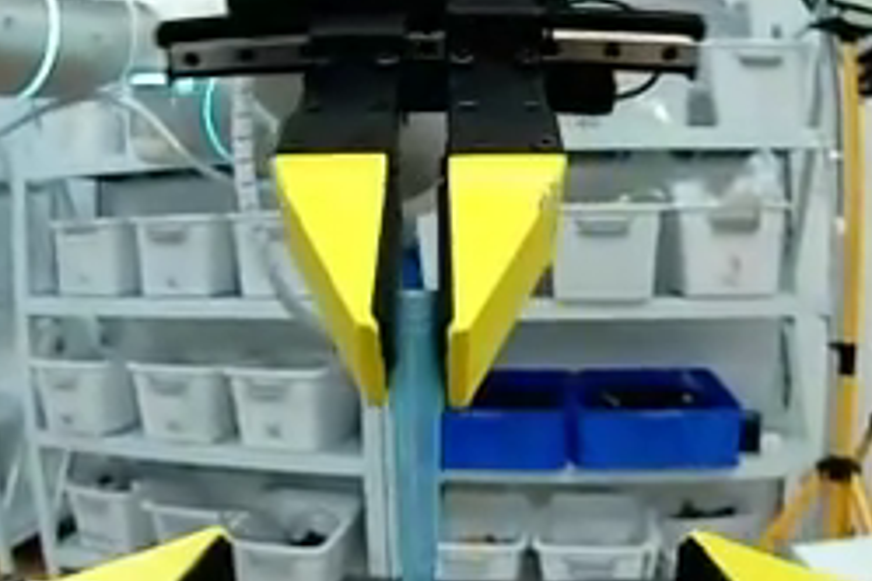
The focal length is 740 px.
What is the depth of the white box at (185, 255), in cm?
209.7
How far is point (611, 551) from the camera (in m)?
1.744
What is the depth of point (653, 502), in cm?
213.8
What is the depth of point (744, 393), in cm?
226.1
